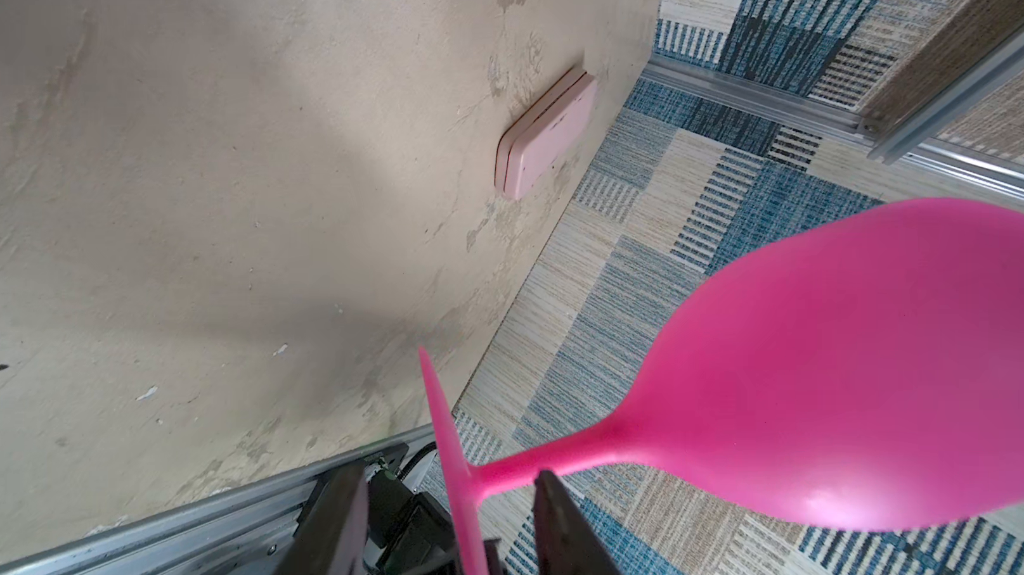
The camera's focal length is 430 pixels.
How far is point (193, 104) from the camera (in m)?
0.17
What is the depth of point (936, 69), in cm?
54.4
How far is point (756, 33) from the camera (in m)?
0.65
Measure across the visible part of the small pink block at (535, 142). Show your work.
Actual span ≈ 15.9 cm
Edges: (497, 184), (595, 78)
Apparent span = √((595 − 497)² + (184 − 78)²) = 144 px
